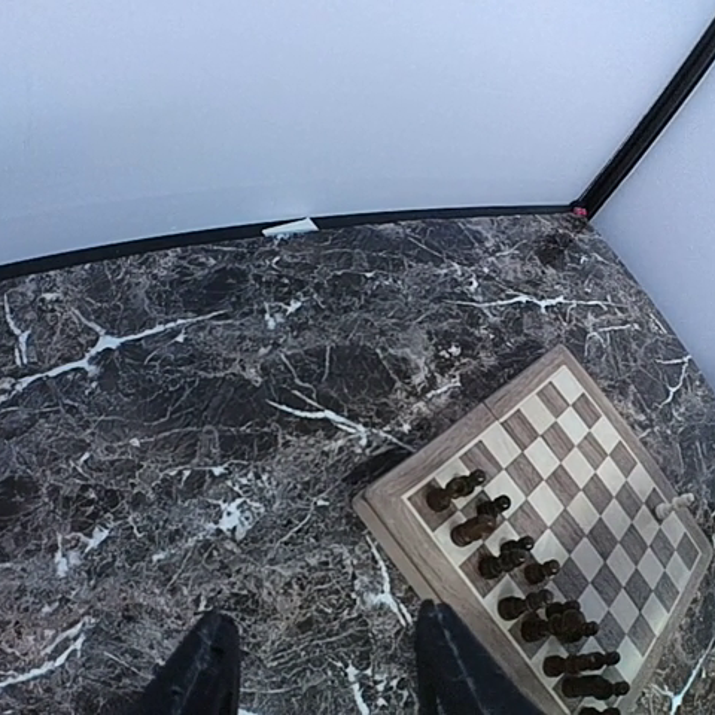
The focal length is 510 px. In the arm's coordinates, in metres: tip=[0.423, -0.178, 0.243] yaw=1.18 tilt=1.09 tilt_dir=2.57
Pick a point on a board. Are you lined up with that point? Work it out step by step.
Board: at (553, 446)
Where the gripper would land if it went straight down: (208, 664)
Gap right in the image ≈ 0.275 m
Gap up in the image ≈ 0.171 m
Image right, in the arm's axes = (cos(yaw), sin(yaw)) = (cos(1.18), sin(1.18)) = (0.381, 0.925)
Image up, in the arm's axes = (-sin(yaw), cos(yaw)) = (-0.925, 0.381)
Move = gap right × image right + gap up × image up = 0.275 × (0.381, 0.925) + 0.171 × (-0.925, 0.381) = (-0.053, 0.320) m
New position = tip + move = (0.423, -0.178) + (-0.053, 0.320) = (0.370, 0.142) m
Length of the move = √((-0.053)² + 0.320²) = 0.324 m
Lined up (within 0.02 m)? 0.324 ≥ 0.02, so no
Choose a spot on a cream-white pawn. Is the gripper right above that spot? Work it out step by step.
Cream-white pawn: at (681, 502)
Where the gripper would land if it went straight down: (208, 664)
Gap right in the image ≈ 0.402 m
Gap up in the image ≈ 0.104 m
Image right, in the arm's axes = (cos(yaw), sin(yaw)) = (cos(1.18), sin(1.18)) = (0.381, 0.925)
Image up, in the arm's axes = (-sin(yaw), cos(yaw)) = (-0.925, 0.381)
Move = gap right × image right + gap up × image up = 0.402 × (0.381, 0.925) + 0.104 × (-0.925, 0.381) = (0.057, 0.411) m
New position = tip + move = (0.423, -0.178) + (0.057, 0.411) = (0.480, 0.233) m
Length of the move = √(0.057² + 0.411²) = 0.415 m
Lined up (within 0.02 m)? 0.415 ≥ 0.02, so no
